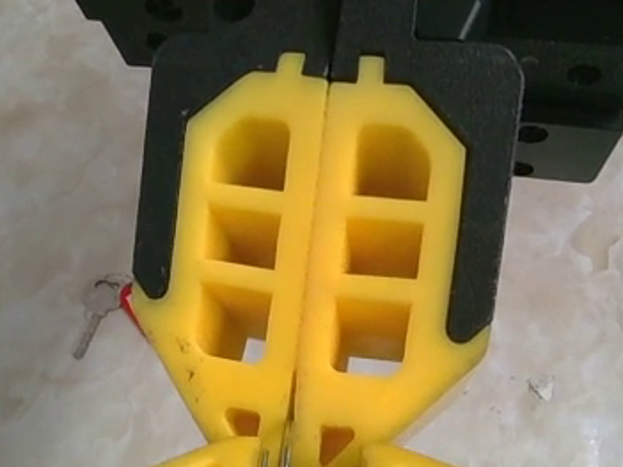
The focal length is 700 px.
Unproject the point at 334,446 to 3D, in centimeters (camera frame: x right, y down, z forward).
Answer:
(0.3, 3.0, 9.8)

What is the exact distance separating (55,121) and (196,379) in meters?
0.445

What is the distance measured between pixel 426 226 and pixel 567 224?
379mm

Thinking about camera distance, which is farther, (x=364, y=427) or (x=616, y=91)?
(x=616, y=91)

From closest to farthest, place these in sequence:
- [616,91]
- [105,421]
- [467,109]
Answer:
1. [467,109]
2. [616,91]
3. [105,421]

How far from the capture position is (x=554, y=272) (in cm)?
42.3

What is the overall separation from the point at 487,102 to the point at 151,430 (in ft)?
1.023

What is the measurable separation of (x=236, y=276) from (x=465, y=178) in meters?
0.035

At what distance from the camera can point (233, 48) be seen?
10.3 centimetres

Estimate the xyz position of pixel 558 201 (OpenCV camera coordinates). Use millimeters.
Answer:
(161, -21, 457)

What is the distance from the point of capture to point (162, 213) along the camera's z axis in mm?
102

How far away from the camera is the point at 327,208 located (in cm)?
9.8

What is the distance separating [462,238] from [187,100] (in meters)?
0.044

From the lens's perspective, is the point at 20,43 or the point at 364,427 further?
the point at 20,43

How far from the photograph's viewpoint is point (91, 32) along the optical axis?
561 mm

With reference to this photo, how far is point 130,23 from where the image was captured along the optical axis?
0.130 meters

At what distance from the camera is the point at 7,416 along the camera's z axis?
1.201ft

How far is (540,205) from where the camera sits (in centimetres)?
45.5

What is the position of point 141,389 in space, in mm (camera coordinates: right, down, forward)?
(-92, 84, 376)

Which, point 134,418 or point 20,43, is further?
point 20,43

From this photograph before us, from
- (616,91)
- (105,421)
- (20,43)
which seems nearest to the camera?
(616,91)

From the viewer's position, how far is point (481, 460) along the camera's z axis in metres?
0.354

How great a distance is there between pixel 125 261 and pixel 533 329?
0.245 m
